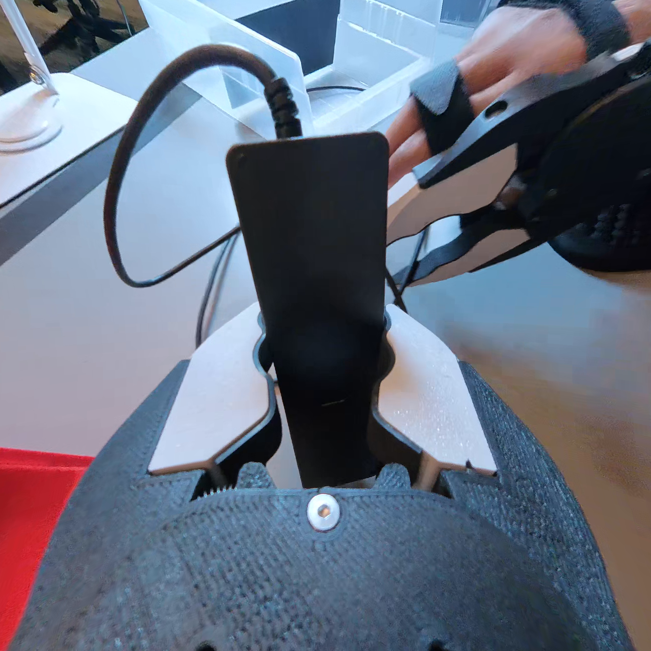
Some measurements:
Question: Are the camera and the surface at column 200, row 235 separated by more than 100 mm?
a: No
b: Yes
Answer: b

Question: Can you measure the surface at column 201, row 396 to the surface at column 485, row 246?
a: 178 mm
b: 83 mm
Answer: a

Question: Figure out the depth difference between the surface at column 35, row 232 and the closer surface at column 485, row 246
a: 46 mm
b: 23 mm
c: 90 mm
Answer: c

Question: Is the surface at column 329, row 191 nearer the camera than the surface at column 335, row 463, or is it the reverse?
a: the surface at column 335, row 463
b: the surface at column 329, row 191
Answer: b

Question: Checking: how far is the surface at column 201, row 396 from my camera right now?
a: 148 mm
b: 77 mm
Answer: b

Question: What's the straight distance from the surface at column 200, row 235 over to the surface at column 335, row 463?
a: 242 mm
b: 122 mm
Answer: a

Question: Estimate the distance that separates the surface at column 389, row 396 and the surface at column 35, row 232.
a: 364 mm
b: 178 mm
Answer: a

